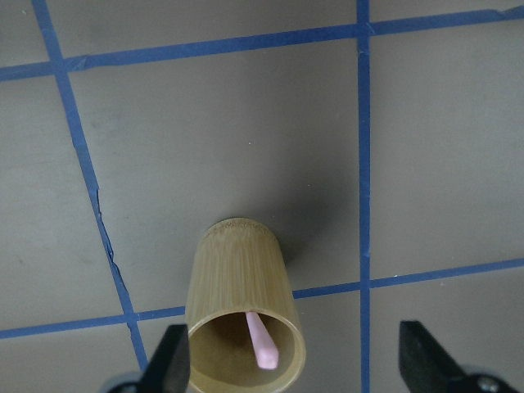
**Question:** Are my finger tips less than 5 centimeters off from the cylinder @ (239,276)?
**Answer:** nope

